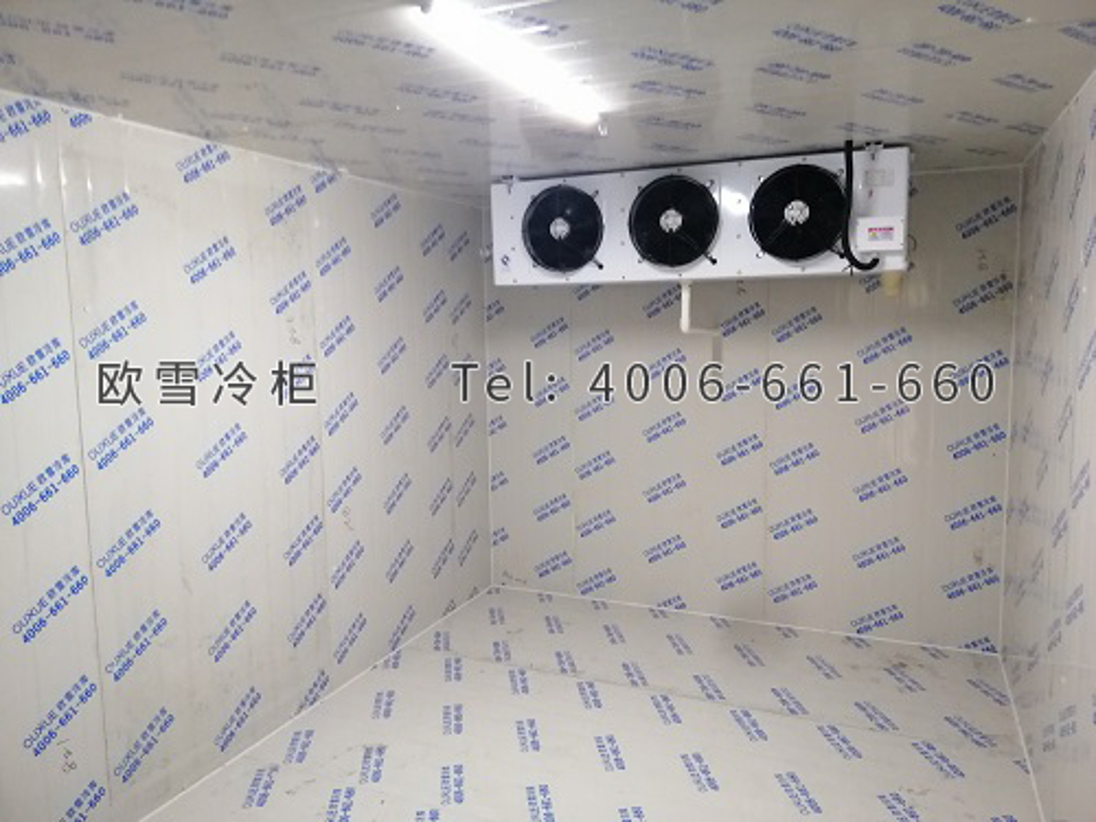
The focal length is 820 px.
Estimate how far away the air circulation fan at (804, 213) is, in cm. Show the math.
Opposite edges: (748, 213), (847, 213)
Physical span ≈ 35.1 cm
Span in the image = 847 − 748 = 99 px
Depth = focal length × physical span / span in the image = 820 × 35.1 / 99 = 290.7 cm
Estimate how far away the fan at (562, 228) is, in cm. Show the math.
Opposite edges: (562, 183), (562, 273)
Physical span ≈ 35.7 cm
Span in the image = 273 − 183 = 90 px
Depth = focal length × physical span / span in the image = 820 × 35.7 / 90 = 325.3 cm
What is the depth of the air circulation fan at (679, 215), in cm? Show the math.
Opposite edges: (673, 174), (673, 269)
Physical span ≈ 35.6 cm
Span in the image = 269 − 174 = 95 px
Depth = focal length × physical span / span in the image = 820 × 35.6 / 95 = 307.3 cm
